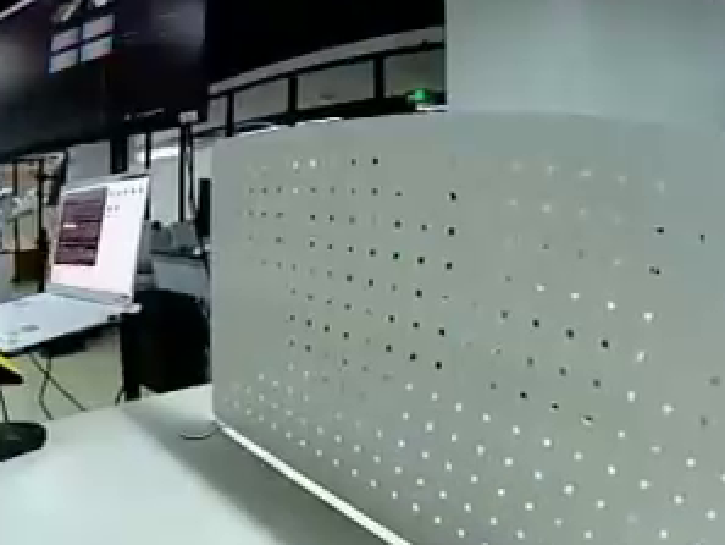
Input: What's the range from the camera to the point at 535,441? Round it.
Output: about 34 cm
Input: Out of the point at 604,96 and the point at 262,480, which is closer in?
Output: the point at 262,480
Input: How far into the scene is the point at 460,50, counting from the camera? Round it.
Output: about 301 cm
Input: Tell me: the point at 552,133 or the point at 155,265, which is nearer the camera?
Output: the point at 552,133
Input: Distance of the point at 333,428 from camera < 21 cm?
Output: no
